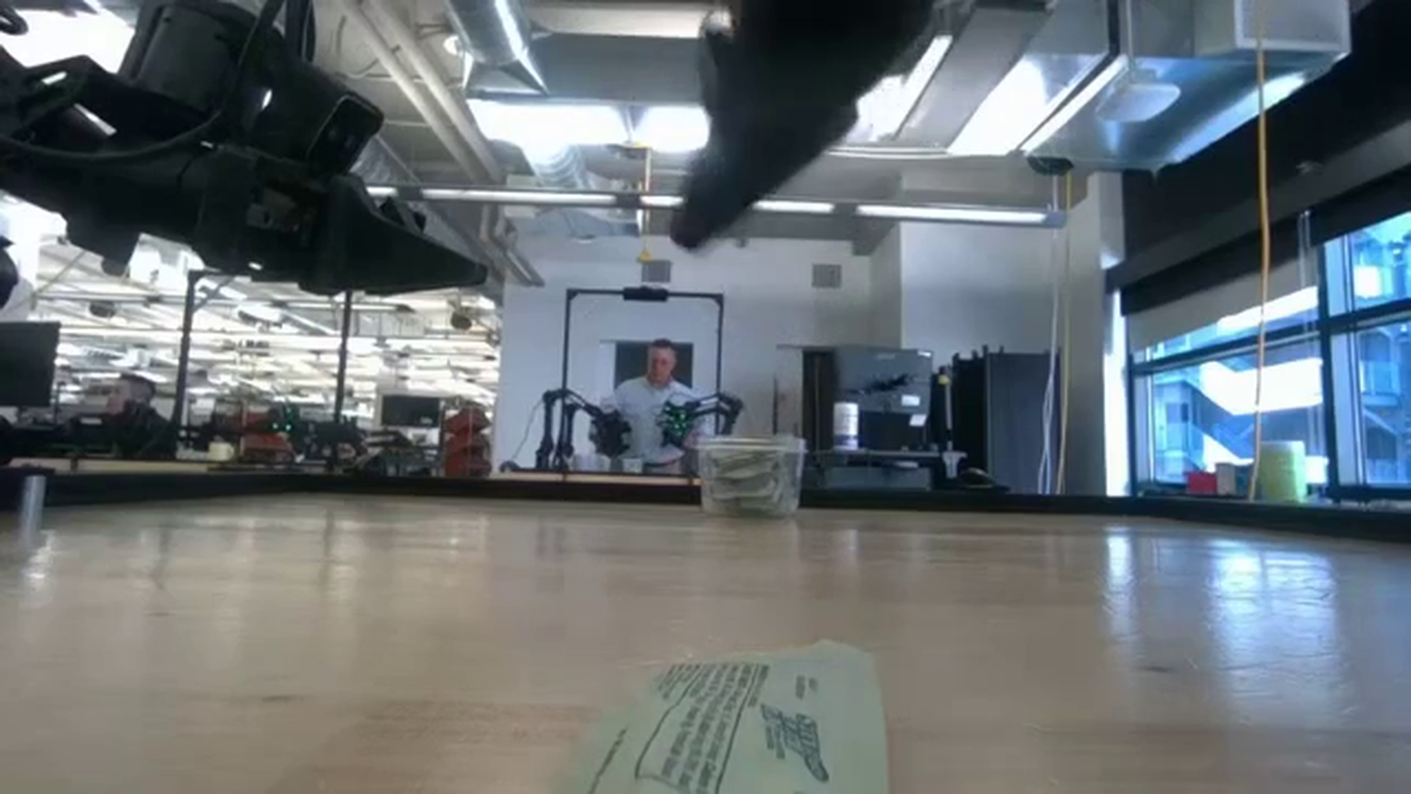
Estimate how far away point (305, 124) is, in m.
0.375
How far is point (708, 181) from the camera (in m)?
0.201
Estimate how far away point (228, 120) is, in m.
0.408
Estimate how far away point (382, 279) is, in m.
0.381
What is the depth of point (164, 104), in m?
0.391
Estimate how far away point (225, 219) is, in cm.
31.1
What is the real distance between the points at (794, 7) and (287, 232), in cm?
30.3
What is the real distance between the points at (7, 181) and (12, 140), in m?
0.024
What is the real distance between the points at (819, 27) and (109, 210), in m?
0.397
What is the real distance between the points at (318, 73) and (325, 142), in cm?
3.4
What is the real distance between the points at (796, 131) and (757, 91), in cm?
1.5
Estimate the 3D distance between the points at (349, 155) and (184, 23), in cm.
10.1
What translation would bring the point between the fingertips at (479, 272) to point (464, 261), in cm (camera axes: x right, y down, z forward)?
-0.4, -0.4, -1.3
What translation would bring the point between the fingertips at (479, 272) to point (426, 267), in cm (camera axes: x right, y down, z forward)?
-2.3, 0.1, -1.7
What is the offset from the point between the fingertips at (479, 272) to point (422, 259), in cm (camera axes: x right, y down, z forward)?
-2.5, -0.4, -1.8
